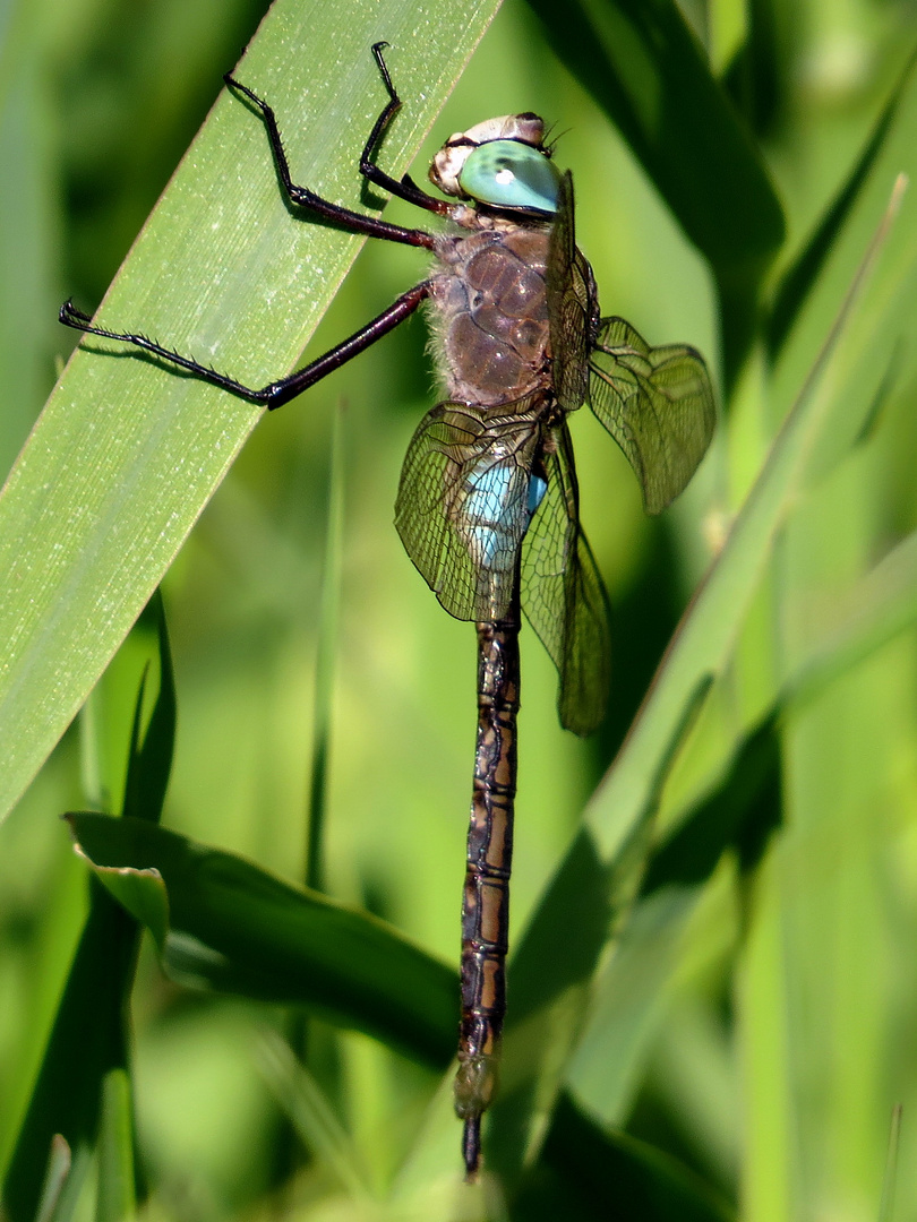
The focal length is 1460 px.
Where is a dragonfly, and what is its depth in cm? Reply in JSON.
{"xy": [497, 471], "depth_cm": 10.9}
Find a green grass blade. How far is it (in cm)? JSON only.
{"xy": [648, 748], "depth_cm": 9.3}
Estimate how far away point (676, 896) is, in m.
0.096
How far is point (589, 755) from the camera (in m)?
0.124
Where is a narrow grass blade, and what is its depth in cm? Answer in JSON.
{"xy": [325, 657], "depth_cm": 9.6}
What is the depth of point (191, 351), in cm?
8.3
